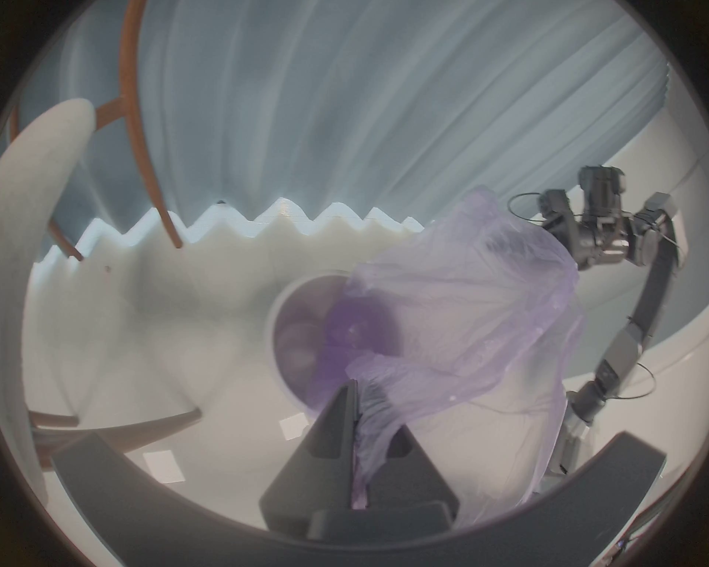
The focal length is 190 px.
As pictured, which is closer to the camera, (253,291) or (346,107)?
(346,107)

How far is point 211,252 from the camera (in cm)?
47.6

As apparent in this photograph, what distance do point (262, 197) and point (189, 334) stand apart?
1.348 ft

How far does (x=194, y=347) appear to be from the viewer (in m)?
0.359

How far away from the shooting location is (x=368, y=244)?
2.535 feet

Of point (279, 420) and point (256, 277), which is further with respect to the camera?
point (256, 277)

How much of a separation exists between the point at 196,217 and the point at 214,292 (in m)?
0.253

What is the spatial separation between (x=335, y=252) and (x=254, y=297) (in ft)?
1.041

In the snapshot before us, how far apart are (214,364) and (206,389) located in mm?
61

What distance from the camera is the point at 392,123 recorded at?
45.0cm

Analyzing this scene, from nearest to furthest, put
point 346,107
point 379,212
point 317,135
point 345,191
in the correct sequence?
1. point 346,107
2. point 317,135
3. point 345,191
4. point 379,212

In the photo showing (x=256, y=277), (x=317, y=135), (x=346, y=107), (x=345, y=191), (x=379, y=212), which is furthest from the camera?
(x=379, y=212)

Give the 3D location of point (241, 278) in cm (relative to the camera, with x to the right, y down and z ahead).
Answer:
(-31.8, -1.5, 49.0)

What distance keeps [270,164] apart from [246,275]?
1.006 feet

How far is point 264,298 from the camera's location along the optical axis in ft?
1.630

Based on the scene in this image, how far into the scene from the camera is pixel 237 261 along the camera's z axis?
0.504 m

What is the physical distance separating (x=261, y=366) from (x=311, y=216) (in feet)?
1.605

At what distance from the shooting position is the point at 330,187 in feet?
1.698

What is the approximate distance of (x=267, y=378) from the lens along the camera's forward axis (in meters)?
0.409

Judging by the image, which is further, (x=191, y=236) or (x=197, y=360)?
(x=191, y=236)

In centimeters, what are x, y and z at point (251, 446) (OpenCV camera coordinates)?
(-23.4, 37.2, 32.1)

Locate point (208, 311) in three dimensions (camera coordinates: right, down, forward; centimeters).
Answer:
(-37.0, 7.0, 41.3)

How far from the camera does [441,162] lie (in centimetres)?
58.4
